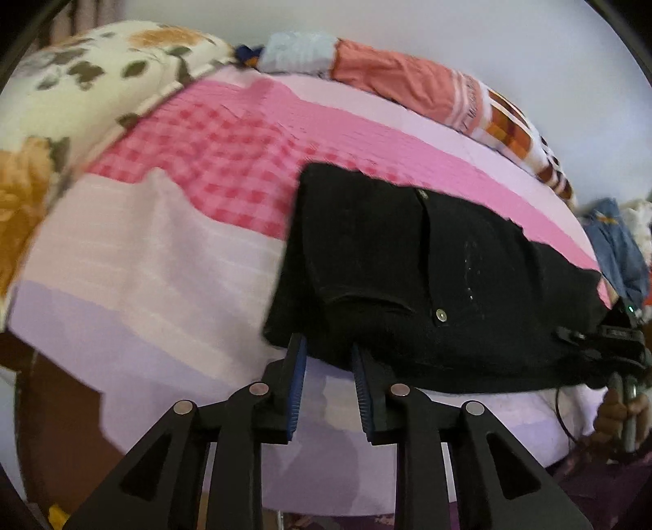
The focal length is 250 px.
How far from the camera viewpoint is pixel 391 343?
0.123 m

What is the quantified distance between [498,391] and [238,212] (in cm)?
28.0

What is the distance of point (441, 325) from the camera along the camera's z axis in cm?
13.2

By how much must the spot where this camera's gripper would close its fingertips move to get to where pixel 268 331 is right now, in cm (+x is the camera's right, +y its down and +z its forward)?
(-3.8, 0.2, 2.8)

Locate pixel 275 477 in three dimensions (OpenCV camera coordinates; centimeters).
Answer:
(-3.1, 12.5, 11.6)

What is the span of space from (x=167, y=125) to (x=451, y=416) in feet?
1.108

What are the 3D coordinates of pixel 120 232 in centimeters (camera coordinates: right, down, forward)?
(-17.6, -3.7, 15.9)

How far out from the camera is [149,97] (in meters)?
0.228

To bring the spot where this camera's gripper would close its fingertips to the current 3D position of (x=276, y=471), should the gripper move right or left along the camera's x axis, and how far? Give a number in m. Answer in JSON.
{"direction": "left", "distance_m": 0.030}

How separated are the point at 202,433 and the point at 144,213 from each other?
0.166 meters

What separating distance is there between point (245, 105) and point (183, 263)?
0.255 meters

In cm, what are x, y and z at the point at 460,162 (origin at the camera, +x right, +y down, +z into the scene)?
(23.8, -20.1, 36.6)

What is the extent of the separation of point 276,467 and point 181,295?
12.1 cm

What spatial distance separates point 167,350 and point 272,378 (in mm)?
69

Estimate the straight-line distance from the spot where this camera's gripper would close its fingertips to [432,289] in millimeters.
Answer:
70

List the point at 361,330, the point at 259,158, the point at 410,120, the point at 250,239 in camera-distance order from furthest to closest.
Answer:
1. the point at 410,120
2. the point at 259,158
3. the point at 250,239
4. the point at 361,330

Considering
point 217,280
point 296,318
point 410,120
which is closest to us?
point 296,318

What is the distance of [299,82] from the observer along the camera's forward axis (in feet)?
1.214

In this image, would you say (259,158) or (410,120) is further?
(410,120)

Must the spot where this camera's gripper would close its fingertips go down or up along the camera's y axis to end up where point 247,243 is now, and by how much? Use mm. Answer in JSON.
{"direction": "up", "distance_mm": 60}

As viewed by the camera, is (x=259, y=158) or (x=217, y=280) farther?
(x=259, y=158)

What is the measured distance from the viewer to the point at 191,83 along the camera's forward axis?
295mm

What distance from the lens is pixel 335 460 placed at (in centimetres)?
12.6

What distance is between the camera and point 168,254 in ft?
0.452

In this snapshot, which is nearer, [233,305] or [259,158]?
[233,305]

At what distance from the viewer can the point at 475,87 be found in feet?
1.260

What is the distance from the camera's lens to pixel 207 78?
315mm
